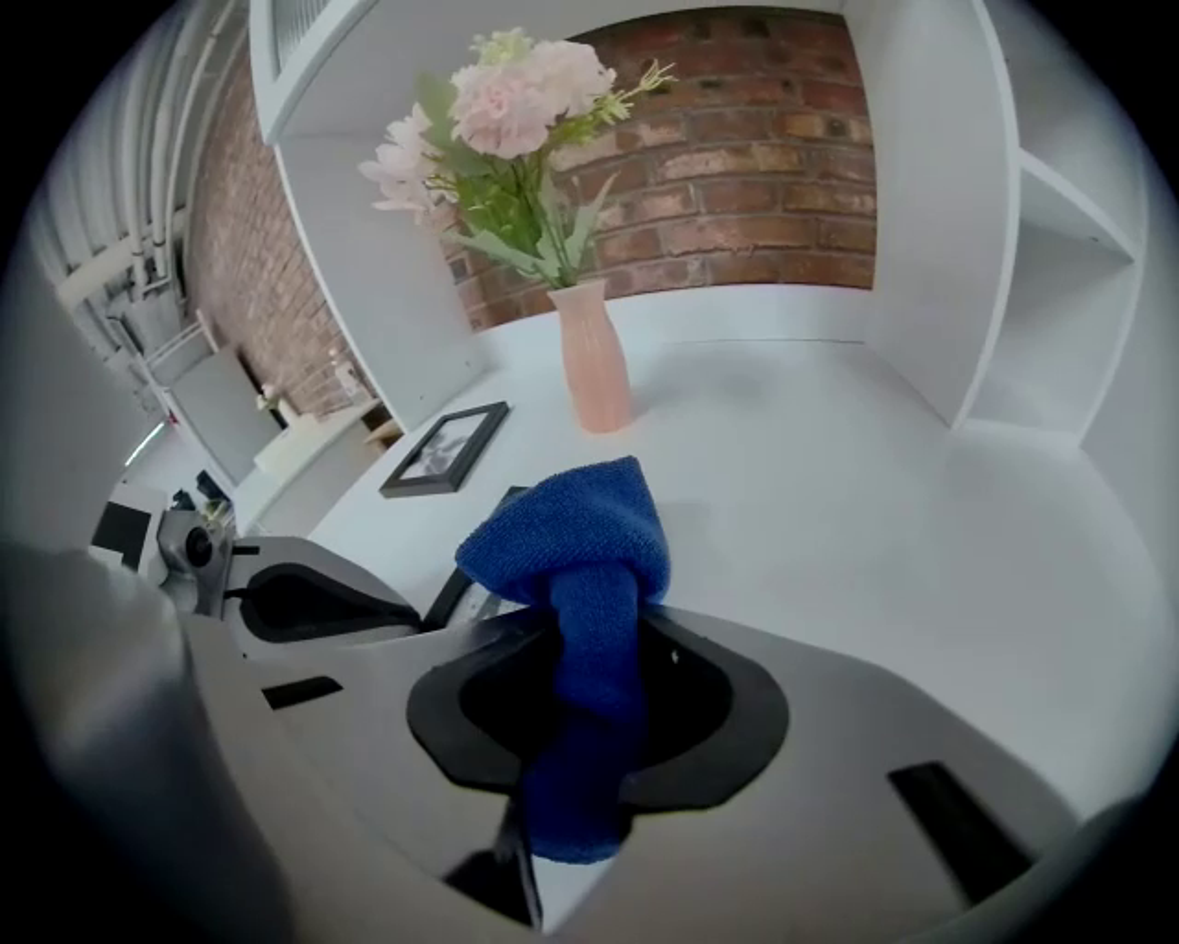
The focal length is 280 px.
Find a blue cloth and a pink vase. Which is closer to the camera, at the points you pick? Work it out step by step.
Blue cloth: pixel (579, 546), depth ≈ 8.9 cm
Pink vase: pixel (592, 353), depth ≈ 21.6 cm
Comparison: 8.9 < 21.6
Answer: blue cloth
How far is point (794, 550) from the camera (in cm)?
13.6
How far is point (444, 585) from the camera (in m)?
0.161
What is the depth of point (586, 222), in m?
0.151
